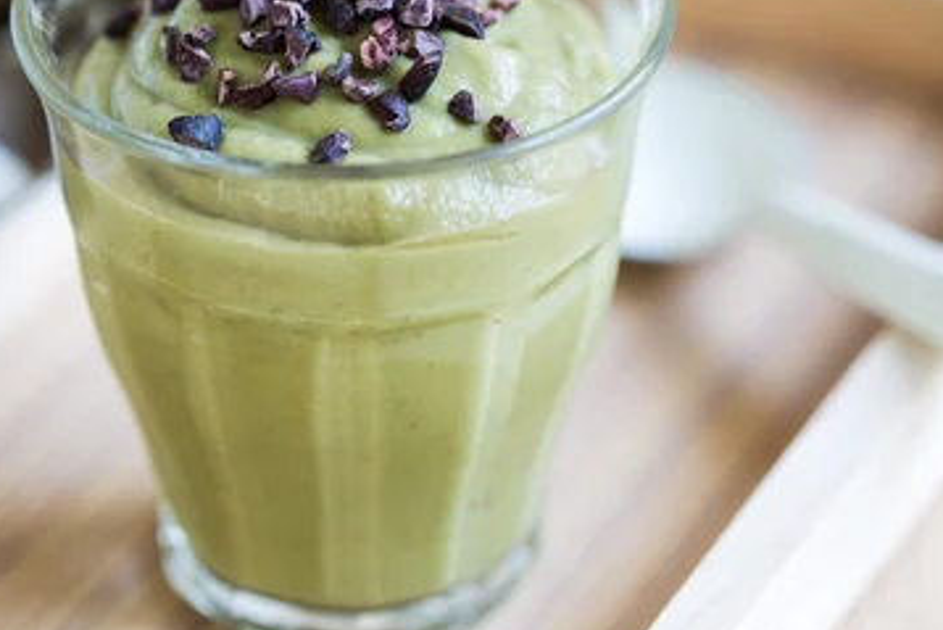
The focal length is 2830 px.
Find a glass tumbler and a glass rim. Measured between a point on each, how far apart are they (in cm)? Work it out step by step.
Glass tumbler: pixel (351, 272), depth ≈ 33.9 cm
Glass rim: pixel (306, 170), depth ≈ 33.1 cm
Difference across the image ≈ 1.3 cm
Depth difference = 33.9 - 33.1 = 0.8 cm
Total distance = sqrt(difference across the image^2 + depth difference^2) = sqrt(1.3^2 + 0.8^2) = 1.5 cm
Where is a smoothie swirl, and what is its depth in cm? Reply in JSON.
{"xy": [351, 283], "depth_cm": 34.0}
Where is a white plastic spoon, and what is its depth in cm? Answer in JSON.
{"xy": [844, 243], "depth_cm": 42.6}
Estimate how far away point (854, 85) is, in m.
0.484
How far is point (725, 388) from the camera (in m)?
0.420
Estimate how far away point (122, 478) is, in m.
0.407
